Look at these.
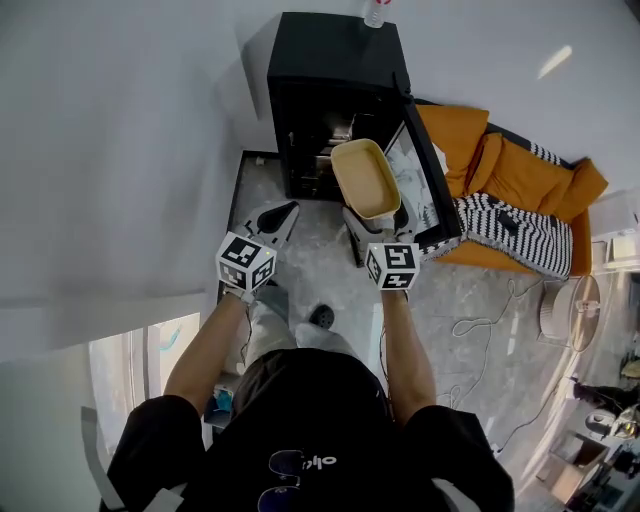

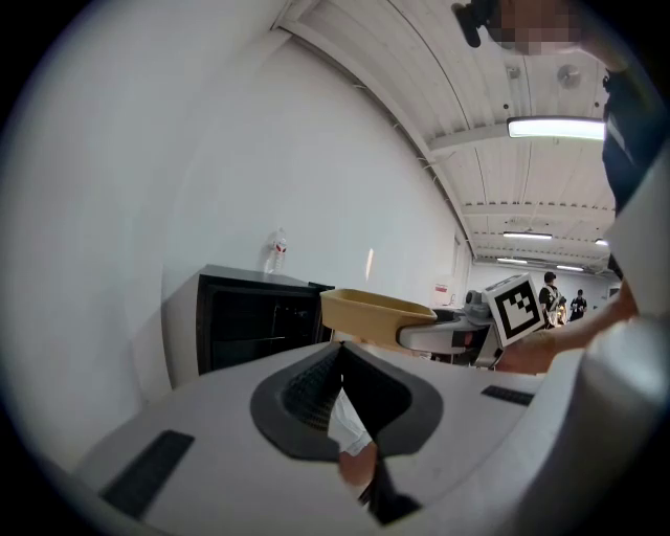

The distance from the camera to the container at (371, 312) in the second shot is 7.4 inches.
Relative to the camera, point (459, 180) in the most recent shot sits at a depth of 80.3 inches.
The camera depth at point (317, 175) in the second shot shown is 33.8 inches.
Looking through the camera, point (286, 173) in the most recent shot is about 29.2 inches away.
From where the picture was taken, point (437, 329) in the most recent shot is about 6.0 inches away.
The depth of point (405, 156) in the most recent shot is 58.7 inches.
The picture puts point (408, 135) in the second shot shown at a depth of 58.7 inches.
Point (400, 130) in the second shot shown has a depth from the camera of 56.1 inches.
